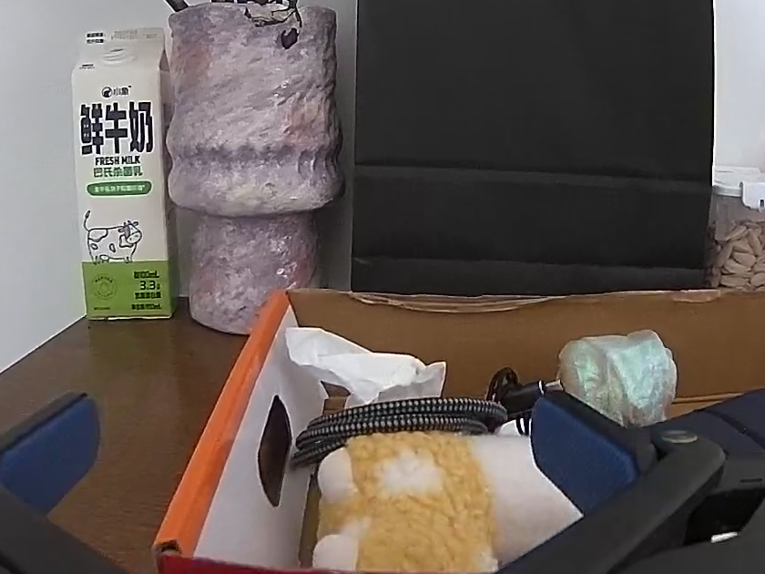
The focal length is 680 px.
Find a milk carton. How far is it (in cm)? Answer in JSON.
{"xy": [121, 65], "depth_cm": 50.7}
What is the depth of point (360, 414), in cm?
24.5
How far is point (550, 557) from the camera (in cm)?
6.5
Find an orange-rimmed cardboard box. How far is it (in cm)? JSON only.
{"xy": [238, 509], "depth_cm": 20.0}
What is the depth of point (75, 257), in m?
0.649
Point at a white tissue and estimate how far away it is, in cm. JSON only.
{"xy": [369, 377], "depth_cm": 30.1}
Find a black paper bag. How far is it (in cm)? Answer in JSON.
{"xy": [531, 139], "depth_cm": 44.5}
